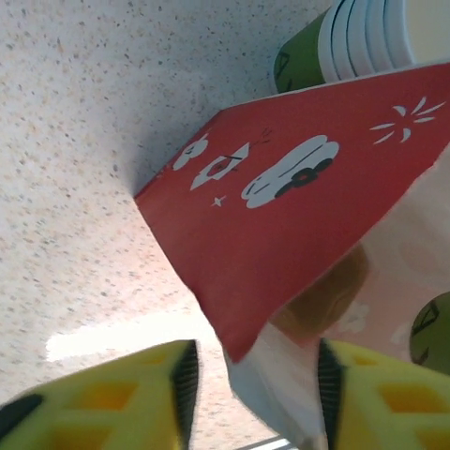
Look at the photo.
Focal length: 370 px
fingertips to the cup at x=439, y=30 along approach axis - 149 millimetres
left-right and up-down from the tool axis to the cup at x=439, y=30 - 93 millimetres to the right; 77 millimetres up
